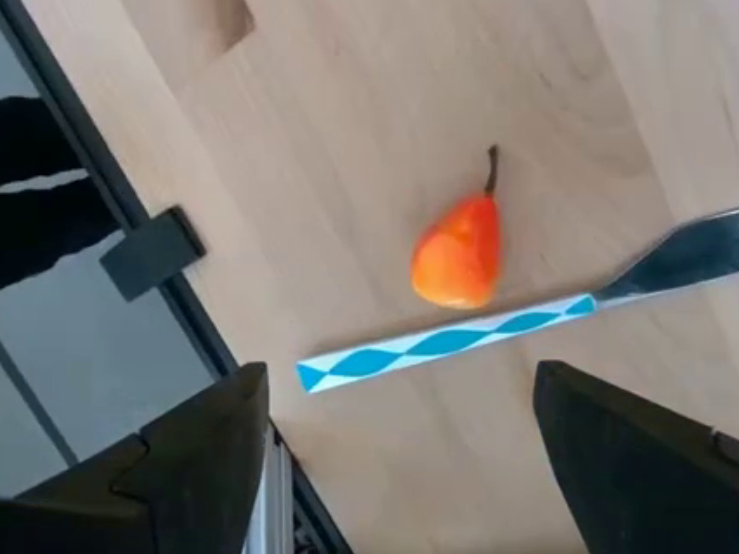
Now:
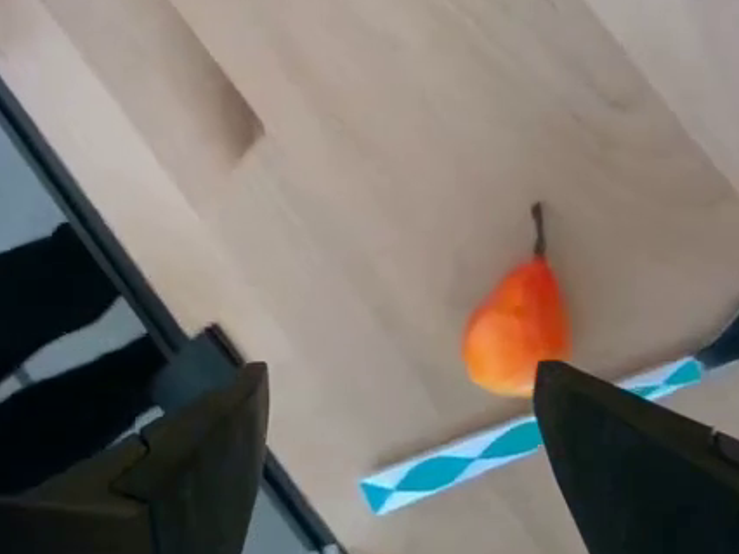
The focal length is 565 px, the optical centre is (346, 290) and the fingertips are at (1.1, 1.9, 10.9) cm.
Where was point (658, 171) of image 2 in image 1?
[597, 136]
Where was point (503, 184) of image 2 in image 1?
[468, 125]
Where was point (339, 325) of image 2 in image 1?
[300, 225]
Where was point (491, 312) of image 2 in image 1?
[441, 234]
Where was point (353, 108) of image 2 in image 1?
[346, 26]
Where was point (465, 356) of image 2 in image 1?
[413, 268]
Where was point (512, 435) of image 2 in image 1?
[437, 338]
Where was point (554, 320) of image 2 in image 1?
[492, 250]
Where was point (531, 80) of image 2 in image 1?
[512, 36]
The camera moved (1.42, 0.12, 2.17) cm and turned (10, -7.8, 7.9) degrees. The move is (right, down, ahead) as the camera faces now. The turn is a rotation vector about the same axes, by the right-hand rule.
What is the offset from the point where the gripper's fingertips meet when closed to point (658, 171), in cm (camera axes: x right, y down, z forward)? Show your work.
Same point in image 1: (597, 136)
Lens distortion: small
Corrected for the turn = (597, 136) rotated by (-10, 7.8, -7.9) degrees = (665, 192)
Disparity in y = 192 - 171 = 21 px
Pixels from centre = 192 - 290 = -98 px
Depth = (focal length * move down - pixels from centre * move ahead) / disparity = (565 * 0.12 - (-98) * 2.17) / 21 = (67.8 - (-212.66)) / 21 = 280.46 / 21 = 13.4 cm
Right of the camera = (x - centre x) * depth / focal length = (658 - 346) * 13.4 / 565 = 7.4 cm
Down from the camera = (y - centre y) * depth / focal length = (171 - 290) * 13.4 / 565 = -2.8 cm
From the fingertips = (right, down, depth) - fingertips = (7.4, -2.8, 13.4) - (1.1, 1.9, 10.9) = (6.3, -4.7, 2.5) cm
Between the fingers? no
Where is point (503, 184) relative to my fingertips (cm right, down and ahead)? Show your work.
Same point in image 1: (468, 125)
Lens distortion: small
Corrected for the turn = (468, 125) rotated by (-10, 7.8, -7.9) degrees = (528, 203)
Disparity in x = 528 - 503 = 25 px
Pixels from centre = 528 - 346 = 182 px
Depth = (focal length * move right - pixels from centre * move ahead) / disparity = (565 * 1.42 - 182 * 2.17) / 25 = (802.3 - 394.94) / 25 = 407.36 / 25 = 16.3 cm
Right of the camera = (x - centre x) * depth / focal length = (503 - 346) * 16.3 / 565 = 4.5 cm
Down from the camera = (y - centre y) * depth / focal length = (184 - 290) * 16.3 / 565 = -3.1 cm
From the fingertips = (right, down, depth) - fingertips = (4.5, -3.1, 16.3) - (1.1, 1.9, 10.9) = (3.4, -5.0, 5.4) cm
Between the fingers? no
